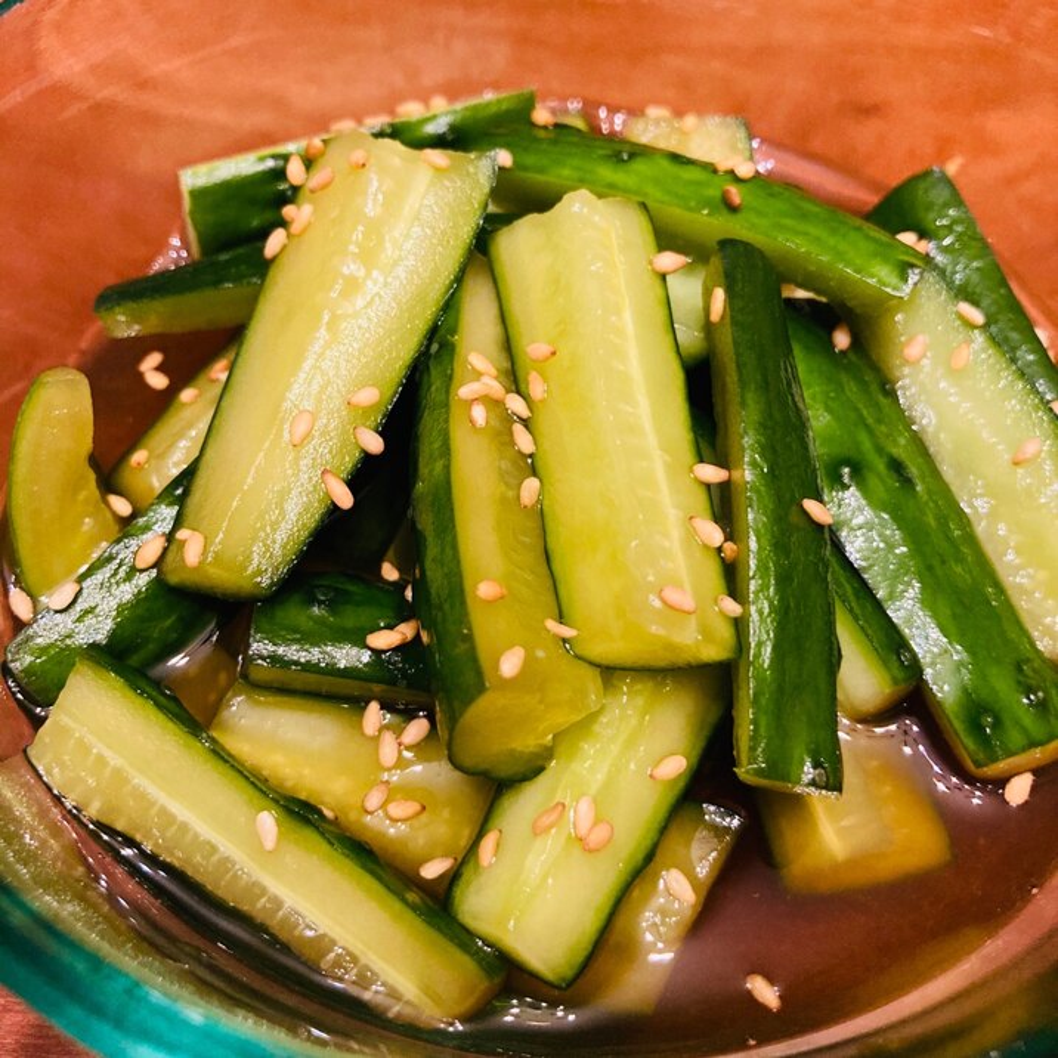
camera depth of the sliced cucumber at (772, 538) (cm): 14.4
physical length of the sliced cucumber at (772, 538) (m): 0.051
